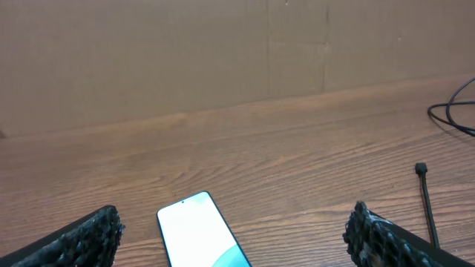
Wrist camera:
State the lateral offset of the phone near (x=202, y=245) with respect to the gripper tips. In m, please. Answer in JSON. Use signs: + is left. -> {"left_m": 0.04}
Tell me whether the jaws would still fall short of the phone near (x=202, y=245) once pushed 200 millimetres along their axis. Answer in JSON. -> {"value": false}
